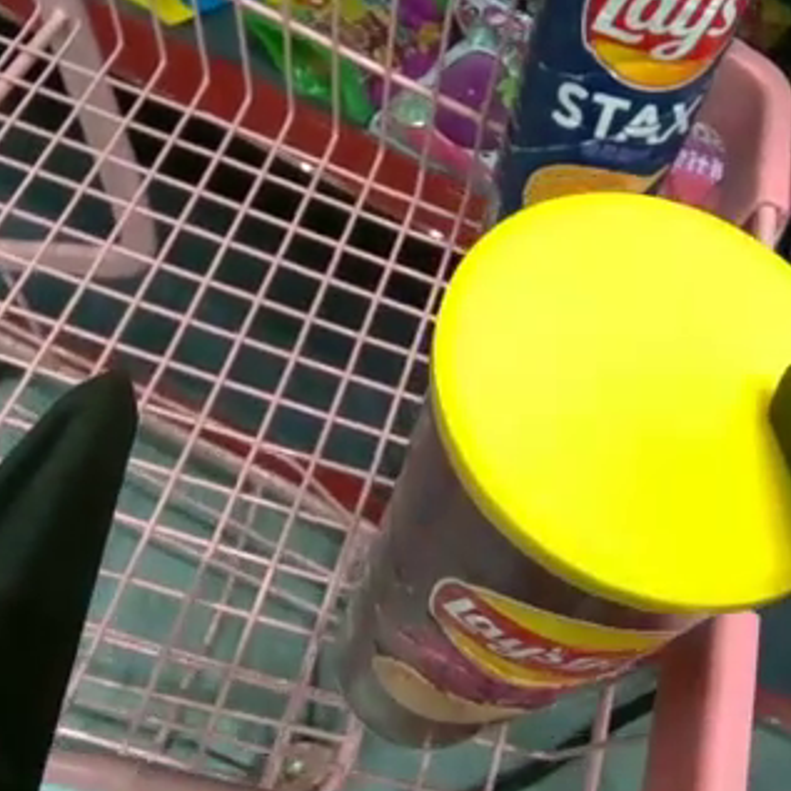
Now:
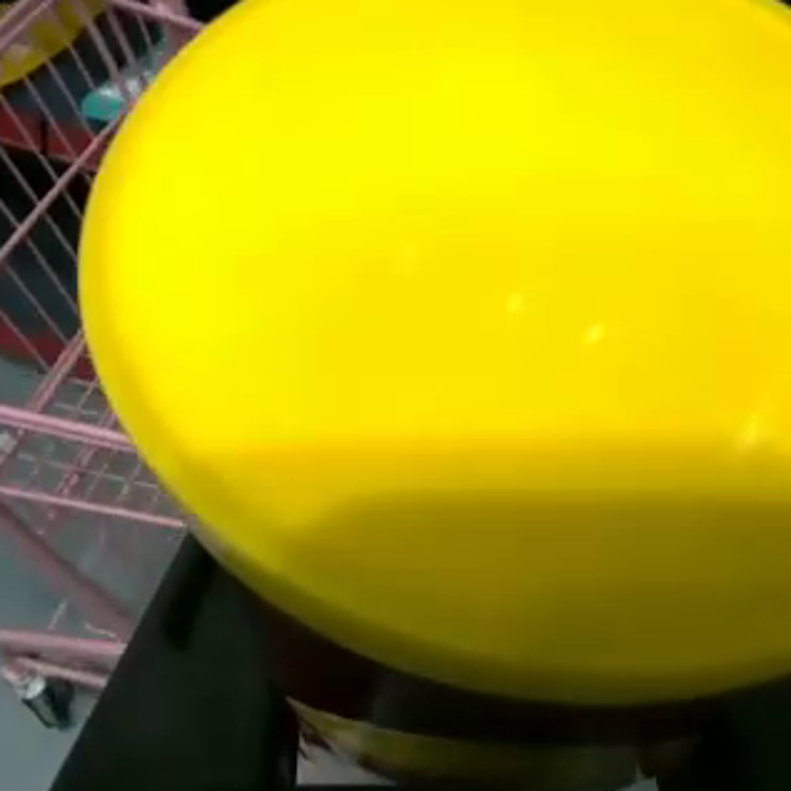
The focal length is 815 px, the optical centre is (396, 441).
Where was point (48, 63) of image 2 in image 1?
out of view
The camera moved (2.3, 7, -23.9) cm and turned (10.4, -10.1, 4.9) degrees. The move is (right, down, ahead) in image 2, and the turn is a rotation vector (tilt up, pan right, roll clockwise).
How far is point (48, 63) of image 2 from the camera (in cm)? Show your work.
Match in image 1: out of view, so can't triangulate
Depth ≈ 92.4 cm
